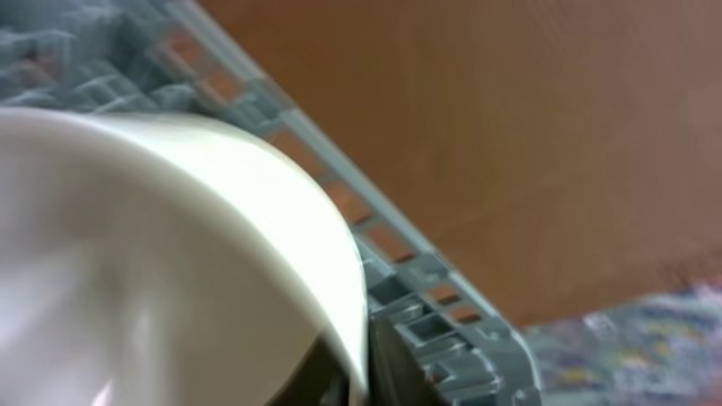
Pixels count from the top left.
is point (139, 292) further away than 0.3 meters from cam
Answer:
No
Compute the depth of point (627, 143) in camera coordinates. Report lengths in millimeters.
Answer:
350 millimeters
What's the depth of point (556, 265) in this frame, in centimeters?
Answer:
45.0 centimeters
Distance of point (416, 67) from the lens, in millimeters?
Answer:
347 millimeters
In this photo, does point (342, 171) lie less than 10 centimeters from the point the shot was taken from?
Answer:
No
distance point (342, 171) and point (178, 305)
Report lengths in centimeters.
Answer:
19.5 centimeters
